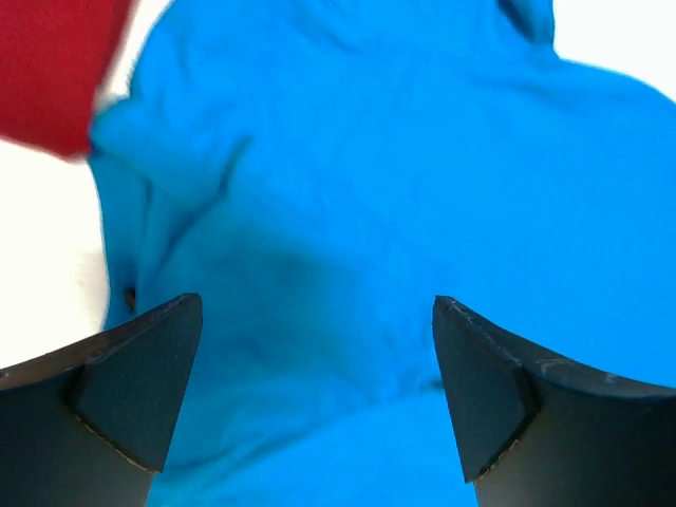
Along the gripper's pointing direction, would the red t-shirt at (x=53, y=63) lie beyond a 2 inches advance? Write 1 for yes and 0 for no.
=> 1
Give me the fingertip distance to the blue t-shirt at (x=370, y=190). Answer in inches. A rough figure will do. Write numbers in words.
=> Four inches
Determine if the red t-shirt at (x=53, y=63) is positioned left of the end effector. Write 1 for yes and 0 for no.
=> 1
